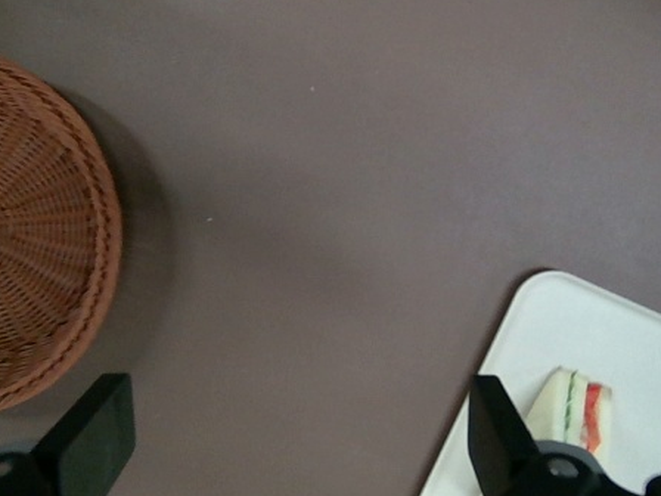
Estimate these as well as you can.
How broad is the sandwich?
6.2 cm.
